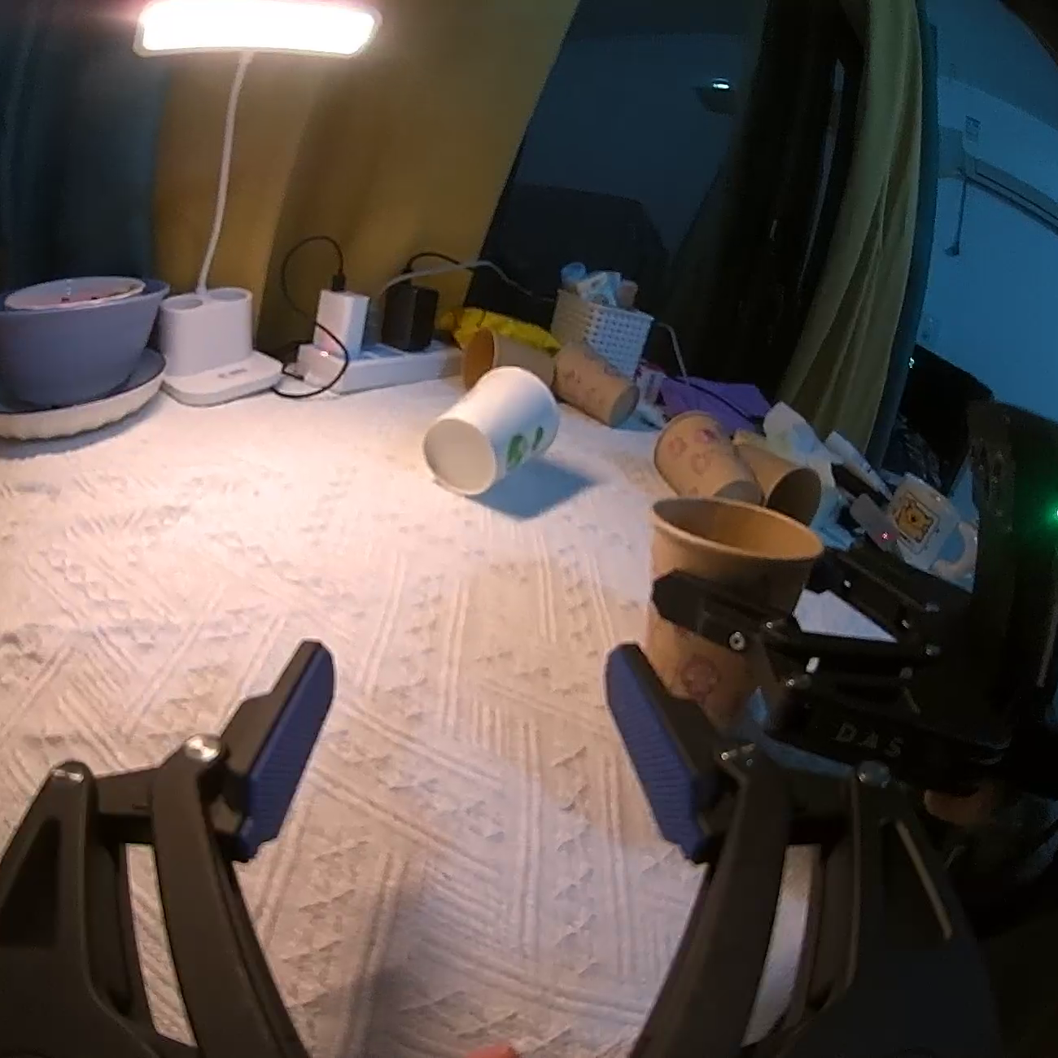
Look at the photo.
the white paper cup at (507, 420) grip opening: 2.2in
closer to camera (the white plate at (41, 427) vs the white desk lamp at (213, 365)): the white plate
more remote of the white paper cup at (507, 420) and the white perforated basket at (615, 332): the white perforated basket
